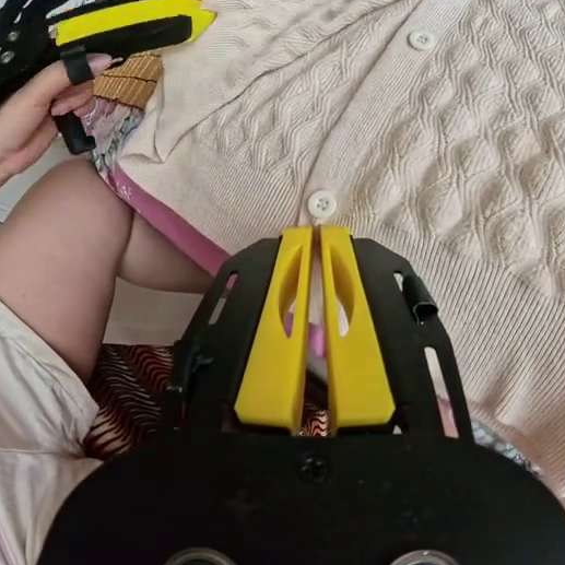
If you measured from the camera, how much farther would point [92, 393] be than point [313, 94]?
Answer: roughly 6.2 inches
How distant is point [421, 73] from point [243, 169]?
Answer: roughly 5.2 inches
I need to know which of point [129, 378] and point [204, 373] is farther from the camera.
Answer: point [129, 378]
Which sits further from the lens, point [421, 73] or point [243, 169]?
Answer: point [243, 169]
